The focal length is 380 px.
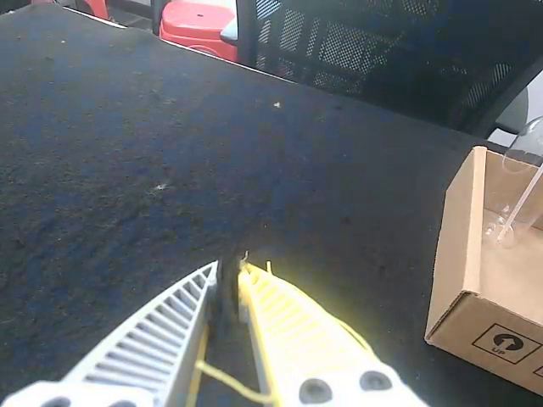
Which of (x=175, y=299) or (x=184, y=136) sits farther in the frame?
(x=184, y=136)

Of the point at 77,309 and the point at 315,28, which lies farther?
the point at 315,28

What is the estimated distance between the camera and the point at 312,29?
0.606 m

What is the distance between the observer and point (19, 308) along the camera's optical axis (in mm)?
217

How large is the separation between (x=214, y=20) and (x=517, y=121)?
113.4 cm

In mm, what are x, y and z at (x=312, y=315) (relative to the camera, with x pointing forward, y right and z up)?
(102, 13, -31)

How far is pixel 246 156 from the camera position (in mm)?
335

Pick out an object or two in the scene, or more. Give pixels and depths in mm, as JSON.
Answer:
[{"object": "box", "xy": [462, 281], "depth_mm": 199}]

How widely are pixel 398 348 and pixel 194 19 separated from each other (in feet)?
4.798

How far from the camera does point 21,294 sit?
222mm

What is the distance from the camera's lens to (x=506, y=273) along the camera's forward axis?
274mm

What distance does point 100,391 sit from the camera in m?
0.071

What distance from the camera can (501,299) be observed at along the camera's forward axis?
25.7cm

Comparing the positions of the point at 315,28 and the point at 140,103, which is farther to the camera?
the point at 315,28

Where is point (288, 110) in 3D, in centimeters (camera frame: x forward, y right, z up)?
(39.6, 2.6, 9.0)

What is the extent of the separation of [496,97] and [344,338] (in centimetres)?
59.5

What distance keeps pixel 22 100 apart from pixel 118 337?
1.132 ft

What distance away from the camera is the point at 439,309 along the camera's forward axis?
220mm
